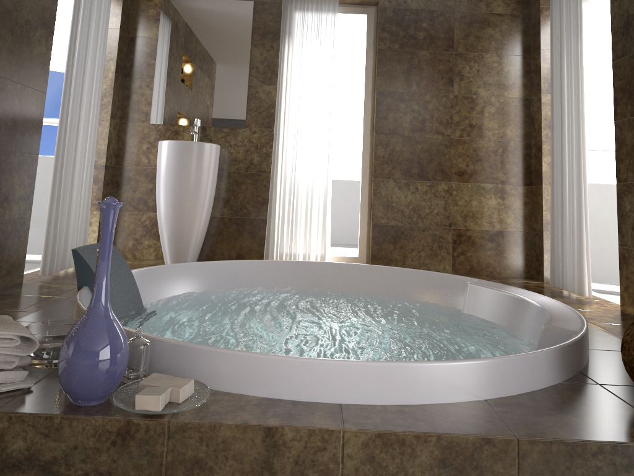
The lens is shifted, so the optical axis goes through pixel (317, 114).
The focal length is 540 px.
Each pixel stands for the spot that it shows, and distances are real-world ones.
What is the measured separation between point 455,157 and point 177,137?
2247mm

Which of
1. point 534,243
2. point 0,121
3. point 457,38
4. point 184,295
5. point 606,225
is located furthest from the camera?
point 457,38

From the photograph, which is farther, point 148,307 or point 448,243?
point 448,243

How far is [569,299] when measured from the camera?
3.32m

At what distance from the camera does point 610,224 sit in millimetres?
3859

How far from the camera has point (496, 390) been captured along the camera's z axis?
1.23 meters

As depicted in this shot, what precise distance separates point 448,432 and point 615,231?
3393 mm

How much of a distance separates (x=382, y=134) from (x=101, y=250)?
3.35m

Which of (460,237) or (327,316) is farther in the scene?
(460,237)

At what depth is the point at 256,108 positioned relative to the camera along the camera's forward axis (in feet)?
14.3

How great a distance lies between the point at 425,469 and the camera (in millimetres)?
1011

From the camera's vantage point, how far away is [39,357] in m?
1.28

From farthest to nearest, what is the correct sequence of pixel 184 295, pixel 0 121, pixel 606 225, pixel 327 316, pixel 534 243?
pixel 534 243, pixel 606 225, pixel 0 121, pixel 184 295, pixel 327 316

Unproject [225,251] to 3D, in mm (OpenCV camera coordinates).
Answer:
(-715, 1067, 4186)

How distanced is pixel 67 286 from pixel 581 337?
258 cm

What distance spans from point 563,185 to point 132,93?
3.33m

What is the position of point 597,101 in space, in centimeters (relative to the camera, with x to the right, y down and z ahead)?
(211, -10, 403)

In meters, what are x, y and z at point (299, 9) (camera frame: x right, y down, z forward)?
(-0.14, -0.87, 4.44)

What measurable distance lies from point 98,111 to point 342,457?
3.25 m

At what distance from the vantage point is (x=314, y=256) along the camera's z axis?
13.6ft

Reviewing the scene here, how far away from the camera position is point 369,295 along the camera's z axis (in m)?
2.66

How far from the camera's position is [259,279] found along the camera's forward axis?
2730mm

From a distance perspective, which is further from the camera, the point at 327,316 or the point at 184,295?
the point at 184,295
